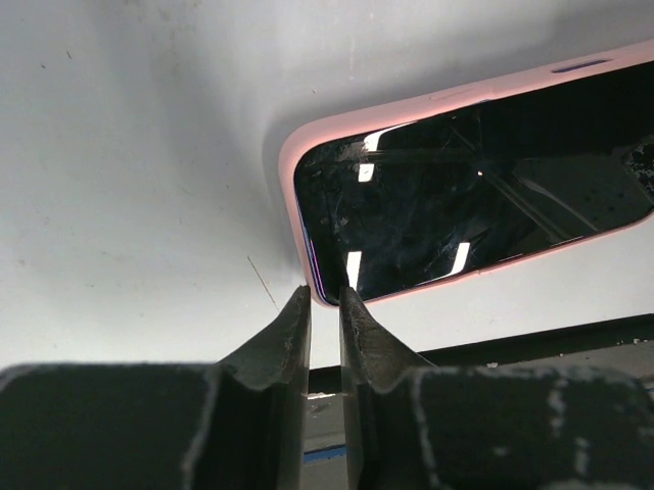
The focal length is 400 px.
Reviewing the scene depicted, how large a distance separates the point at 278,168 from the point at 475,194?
67 mm

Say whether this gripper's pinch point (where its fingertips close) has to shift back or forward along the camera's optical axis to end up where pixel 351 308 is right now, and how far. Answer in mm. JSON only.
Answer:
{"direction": "back", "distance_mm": 32}

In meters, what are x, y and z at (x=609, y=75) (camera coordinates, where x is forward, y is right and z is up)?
(0.121, 0.085, 0.053)

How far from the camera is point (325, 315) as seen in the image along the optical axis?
16.7cm

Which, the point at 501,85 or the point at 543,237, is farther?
the point at 543,237

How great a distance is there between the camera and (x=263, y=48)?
0.105m

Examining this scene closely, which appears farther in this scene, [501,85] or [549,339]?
[549,339]

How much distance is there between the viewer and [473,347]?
21.2 centimetres

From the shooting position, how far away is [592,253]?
187 mm

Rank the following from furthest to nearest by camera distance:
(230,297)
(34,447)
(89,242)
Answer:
(230,297)
(89,242)
(34,447)

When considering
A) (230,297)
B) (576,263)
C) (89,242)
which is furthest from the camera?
(576,263)

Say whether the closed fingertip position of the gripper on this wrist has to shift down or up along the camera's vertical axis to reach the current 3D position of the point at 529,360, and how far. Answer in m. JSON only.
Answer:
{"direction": "down", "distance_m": 0.048}

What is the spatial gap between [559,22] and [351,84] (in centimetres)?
6.6

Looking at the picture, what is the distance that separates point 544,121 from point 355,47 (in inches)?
2.55

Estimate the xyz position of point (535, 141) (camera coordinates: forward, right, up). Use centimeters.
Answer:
(12.9, 6.7, 3.5)

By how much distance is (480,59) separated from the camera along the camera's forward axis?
0.120 metres

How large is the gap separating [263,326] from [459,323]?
0.317 ft

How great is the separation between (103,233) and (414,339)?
0.466ft

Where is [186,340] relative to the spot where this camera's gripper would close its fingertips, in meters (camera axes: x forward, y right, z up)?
(0.011, -0.056, -0.019)

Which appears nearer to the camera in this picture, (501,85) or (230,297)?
(501,85)

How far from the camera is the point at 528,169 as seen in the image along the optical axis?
136 millimetres

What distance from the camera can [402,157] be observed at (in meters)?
0.121

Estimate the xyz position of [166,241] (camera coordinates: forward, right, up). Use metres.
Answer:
(0.133, -0.055, 0.002)

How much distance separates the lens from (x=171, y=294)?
14.5cm

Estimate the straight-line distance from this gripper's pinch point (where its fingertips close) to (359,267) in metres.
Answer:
0.017

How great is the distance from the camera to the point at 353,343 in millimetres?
91

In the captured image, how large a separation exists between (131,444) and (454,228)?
130 mm
